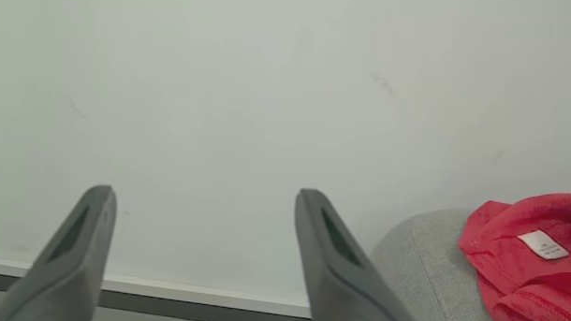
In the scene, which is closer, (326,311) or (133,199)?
(326,311)

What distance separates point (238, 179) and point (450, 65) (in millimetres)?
315

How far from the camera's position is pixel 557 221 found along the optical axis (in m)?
0.440

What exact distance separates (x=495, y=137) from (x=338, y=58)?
0.229 m

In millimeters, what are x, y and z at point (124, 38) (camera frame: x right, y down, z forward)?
(-218, -166, 594)

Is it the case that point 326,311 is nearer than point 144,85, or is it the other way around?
point 326,311

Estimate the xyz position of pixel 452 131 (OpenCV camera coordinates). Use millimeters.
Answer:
(214, -38, 633)

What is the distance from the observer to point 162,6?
0.577 meters

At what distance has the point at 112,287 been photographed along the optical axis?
0.746 metres

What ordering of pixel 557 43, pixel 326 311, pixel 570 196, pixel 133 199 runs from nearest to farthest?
pixel 326 311, pixel 570 196, pixel 557 43, pixel 133 199

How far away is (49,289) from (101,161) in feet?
2.100

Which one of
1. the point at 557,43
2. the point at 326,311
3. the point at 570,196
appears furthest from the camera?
the point at 557,43

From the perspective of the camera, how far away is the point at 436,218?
1.675 ft

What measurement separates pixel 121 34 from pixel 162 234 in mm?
316

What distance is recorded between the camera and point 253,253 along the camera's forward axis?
720 millimetres

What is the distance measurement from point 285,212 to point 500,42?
353mm

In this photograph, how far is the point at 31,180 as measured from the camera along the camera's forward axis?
0.681 m

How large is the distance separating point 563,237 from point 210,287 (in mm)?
509

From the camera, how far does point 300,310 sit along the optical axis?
29.37 inches

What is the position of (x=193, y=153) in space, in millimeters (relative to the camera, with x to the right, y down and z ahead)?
(-136, -12, 656)

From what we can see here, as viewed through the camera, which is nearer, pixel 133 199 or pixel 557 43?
pixel 557 43

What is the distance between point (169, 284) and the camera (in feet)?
2.454

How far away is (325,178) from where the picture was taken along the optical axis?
0.664 meters
